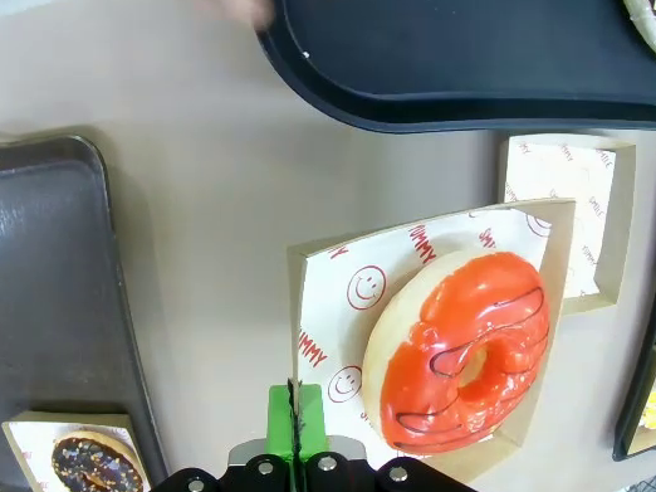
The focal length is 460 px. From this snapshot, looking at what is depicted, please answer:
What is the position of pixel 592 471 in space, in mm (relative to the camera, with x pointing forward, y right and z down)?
(458, 339, 279)

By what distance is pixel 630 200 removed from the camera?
1.117 ft

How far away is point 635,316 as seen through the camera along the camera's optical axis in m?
0.390

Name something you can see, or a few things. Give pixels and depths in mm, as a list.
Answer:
- box (333,313): 149 mm
- red donut (465,351): 150 mm

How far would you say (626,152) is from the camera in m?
0.335

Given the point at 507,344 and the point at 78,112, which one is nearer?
the point at 507,344

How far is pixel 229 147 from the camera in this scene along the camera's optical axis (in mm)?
304

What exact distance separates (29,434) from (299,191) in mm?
320

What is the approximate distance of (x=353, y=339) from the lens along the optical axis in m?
0.157

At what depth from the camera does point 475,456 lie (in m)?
0.200

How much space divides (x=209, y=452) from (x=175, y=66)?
0.327 metres

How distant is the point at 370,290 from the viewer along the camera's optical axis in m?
0.152

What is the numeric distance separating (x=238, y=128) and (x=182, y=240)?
9.0 centimetres

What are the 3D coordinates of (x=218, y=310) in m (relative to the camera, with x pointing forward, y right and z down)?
(0.338, -0.084, 0.049)

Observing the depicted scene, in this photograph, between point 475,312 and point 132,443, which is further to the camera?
point 132,443

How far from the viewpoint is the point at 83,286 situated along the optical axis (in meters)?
0.318

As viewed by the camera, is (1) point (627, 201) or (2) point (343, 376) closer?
(2) point (343, 376)

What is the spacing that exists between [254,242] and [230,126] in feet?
0.277
